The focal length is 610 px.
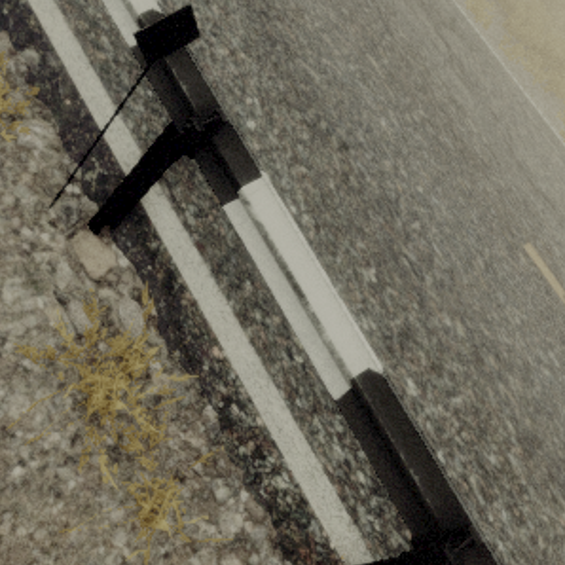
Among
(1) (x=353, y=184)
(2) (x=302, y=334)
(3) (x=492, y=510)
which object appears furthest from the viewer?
(1) (x=353, y=184)

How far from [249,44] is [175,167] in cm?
160

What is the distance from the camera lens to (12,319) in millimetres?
2714

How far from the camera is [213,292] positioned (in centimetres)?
330

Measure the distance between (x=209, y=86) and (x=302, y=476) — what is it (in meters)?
1.95

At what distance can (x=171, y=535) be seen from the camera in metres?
2.77

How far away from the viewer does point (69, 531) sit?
2.50 m

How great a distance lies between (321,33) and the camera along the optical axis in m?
5.32

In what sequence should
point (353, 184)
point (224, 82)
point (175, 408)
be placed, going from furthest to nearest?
point (353, 184) > point (224, 82) > point (175, 408)

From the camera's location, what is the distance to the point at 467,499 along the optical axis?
3749mm

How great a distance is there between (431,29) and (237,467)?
6.17 meters

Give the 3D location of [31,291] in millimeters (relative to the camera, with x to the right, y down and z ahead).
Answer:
(-1180, 26, 2827)

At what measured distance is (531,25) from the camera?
1036 cm

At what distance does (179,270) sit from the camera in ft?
10.7

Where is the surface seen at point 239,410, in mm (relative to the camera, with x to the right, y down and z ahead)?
(-219, 618, 3145)

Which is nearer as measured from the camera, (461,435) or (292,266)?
(292,266)

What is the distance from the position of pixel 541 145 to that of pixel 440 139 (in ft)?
8.89

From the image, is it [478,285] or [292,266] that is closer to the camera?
[292,266]

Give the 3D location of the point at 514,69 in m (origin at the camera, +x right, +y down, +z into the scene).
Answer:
(3.76, -3.50, 9.62)

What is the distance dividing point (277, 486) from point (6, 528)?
4.09 feet

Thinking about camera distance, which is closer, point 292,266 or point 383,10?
point 292,266

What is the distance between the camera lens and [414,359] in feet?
13.2

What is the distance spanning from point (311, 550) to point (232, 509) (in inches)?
17.2
